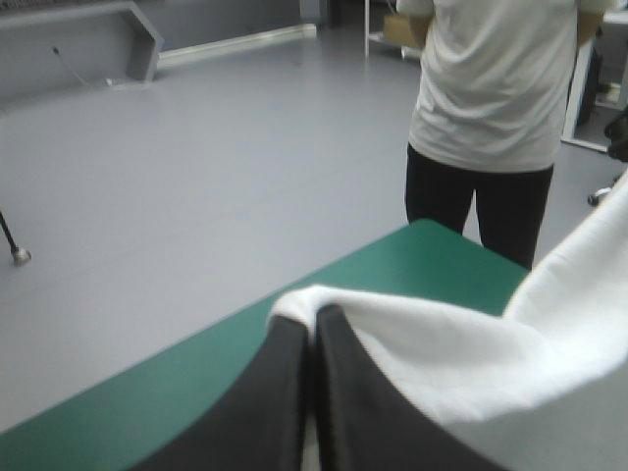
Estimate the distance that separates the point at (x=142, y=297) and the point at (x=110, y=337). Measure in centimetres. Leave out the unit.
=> 25.8
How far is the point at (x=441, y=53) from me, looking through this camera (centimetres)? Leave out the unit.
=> 111.9
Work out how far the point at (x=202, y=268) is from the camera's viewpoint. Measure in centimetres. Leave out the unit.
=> 245.4
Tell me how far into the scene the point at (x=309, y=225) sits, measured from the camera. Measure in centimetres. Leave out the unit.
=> 267.2
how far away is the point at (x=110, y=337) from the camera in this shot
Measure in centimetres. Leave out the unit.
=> 209.5
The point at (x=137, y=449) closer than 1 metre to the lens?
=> Yes
